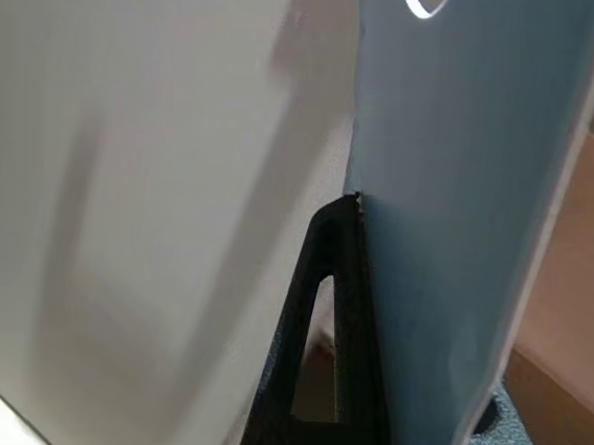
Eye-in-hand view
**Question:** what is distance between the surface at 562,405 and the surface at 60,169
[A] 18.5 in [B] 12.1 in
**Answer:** [A]

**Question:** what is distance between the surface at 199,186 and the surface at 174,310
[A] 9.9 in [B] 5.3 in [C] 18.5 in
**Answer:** [B]

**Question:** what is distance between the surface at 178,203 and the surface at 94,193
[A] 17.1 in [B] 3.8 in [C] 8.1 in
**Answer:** [B]

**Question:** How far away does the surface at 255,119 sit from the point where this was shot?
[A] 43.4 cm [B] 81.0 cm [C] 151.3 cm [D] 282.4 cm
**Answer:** [A]

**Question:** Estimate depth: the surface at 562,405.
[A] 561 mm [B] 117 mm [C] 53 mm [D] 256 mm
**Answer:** [A]

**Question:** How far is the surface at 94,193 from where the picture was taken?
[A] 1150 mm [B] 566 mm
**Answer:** [B]

